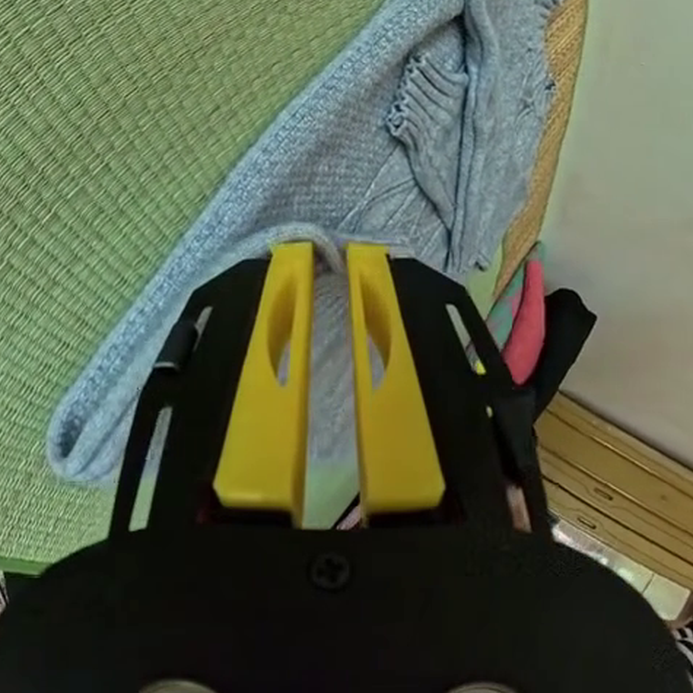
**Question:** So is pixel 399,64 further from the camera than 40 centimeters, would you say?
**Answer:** no

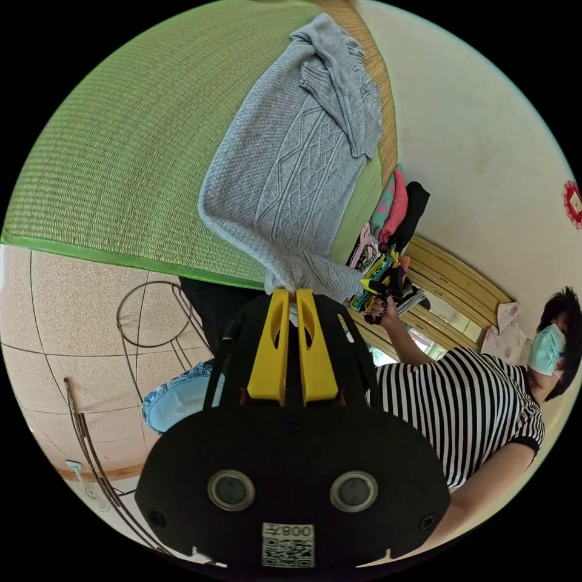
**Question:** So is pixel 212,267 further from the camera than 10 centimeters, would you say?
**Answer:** yes

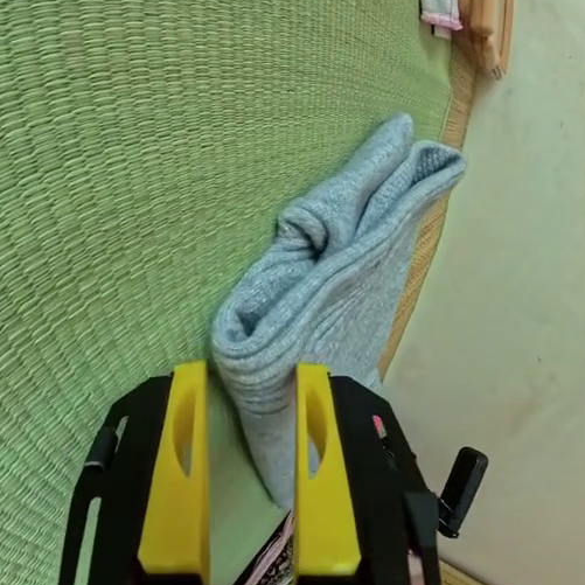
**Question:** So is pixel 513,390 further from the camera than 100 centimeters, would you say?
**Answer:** no

